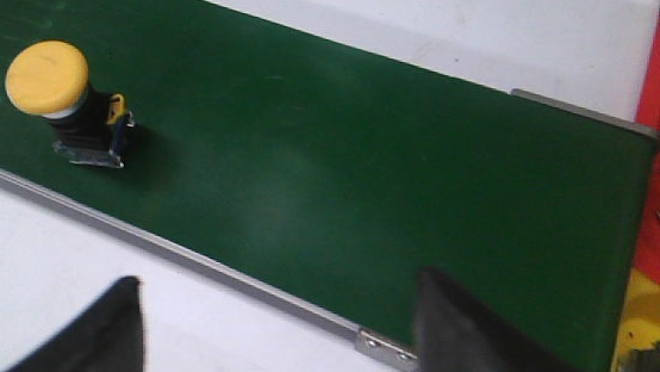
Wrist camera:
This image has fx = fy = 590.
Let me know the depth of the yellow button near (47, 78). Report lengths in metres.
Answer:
Approx. 0.257 m
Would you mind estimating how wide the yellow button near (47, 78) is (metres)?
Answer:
Approx. 0.034 m
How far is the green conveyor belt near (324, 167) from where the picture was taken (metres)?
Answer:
Approx. 0.316 m
